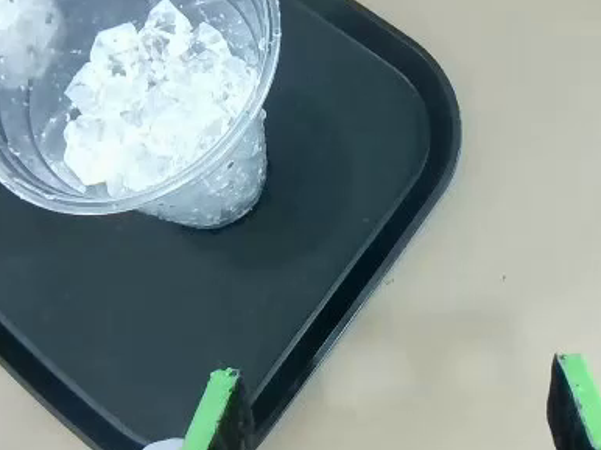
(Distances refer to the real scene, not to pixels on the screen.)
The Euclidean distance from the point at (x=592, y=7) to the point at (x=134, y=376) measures 341 mm.
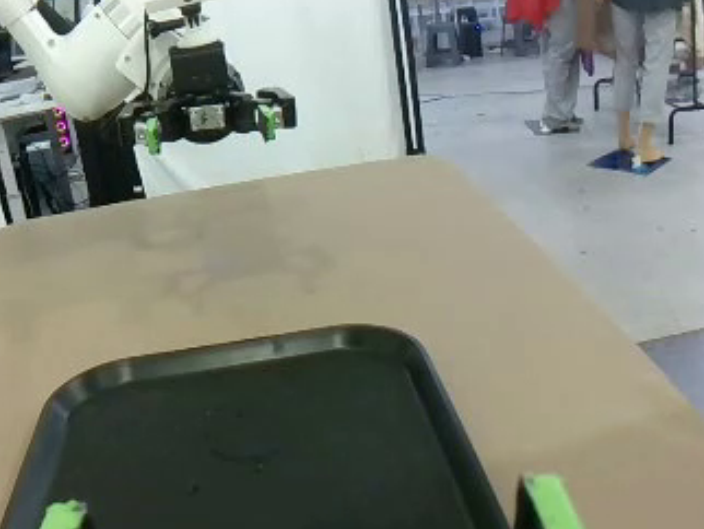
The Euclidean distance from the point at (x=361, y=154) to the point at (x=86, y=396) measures 2018 mm.
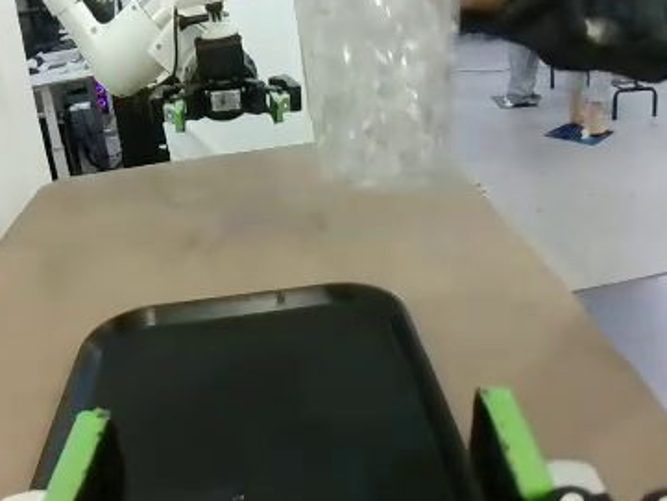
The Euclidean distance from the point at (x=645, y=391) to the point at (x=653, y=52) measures 230 mm.
